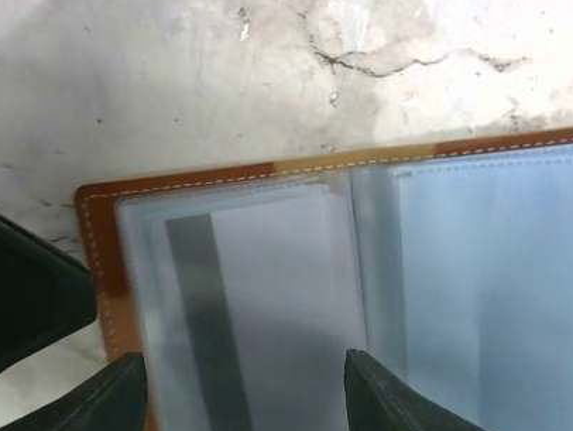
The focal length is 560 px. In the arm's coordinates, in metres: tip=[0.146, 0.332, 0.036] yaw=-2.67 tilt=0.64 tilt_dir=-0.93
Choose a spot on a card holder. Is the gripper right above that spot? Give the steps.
Card holder: pixel (490, 267)
Spot straight below the gripper: (249, 352)
Offset right in the picture: about 0.064 m
Offset up in the picture: about 0.026 m
Picture right, in the arm's axes = (cos(yaw), sin(yaw)) = (cos(-2.67), sin(-2.67)) = (-0.891, -0.454)
Picture up, in the arm's axes = (-sin(yaw), cos(yaw)) = (0.454, -0.891)
Move = offset right * picture right + offset up * picture up = 0.064 * (-0.891, -0.454) + 0.026 * (0.454, -0.891) = (-0.045, -0.052) m
Target = tip + move = (0.146, 0.332) + (-0.045, -0.052) = (0.101, 0.280) m
Distance to move = sqrt((-0.045)^2 + (-0.052)^2) = 0.069 m
Lined up (within 0.02 m)? 0.069 >= 0.02, so no
